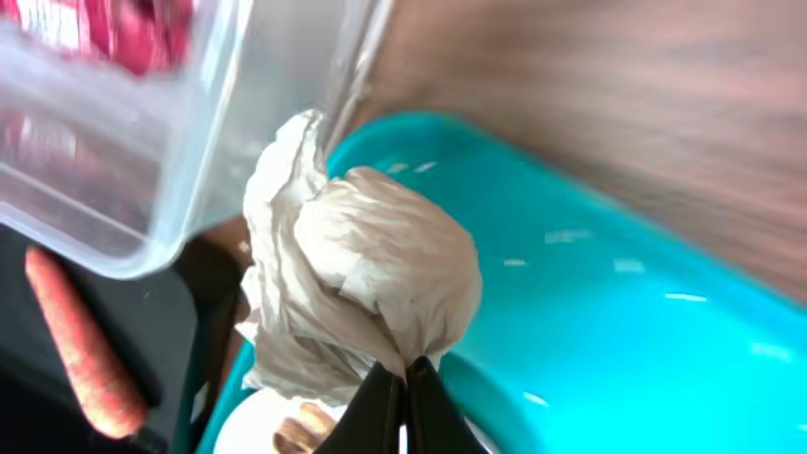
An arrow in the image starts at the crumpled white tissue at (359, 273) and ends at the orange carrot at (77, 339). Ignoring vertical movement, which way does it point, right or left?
Left.
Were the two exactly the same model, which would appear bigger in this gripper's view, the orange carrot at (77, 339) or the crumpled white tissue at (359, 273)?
The crumpled white tissue.
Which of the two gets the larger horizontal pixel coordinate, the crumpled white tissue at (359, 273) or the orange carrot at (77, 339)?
The crumpled white tissue.
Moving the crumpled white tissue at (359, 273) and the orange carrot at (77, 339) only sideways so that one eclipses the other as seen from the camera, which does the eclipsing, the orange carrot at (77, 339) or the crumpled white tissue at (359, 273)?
The crumpled white tissue.
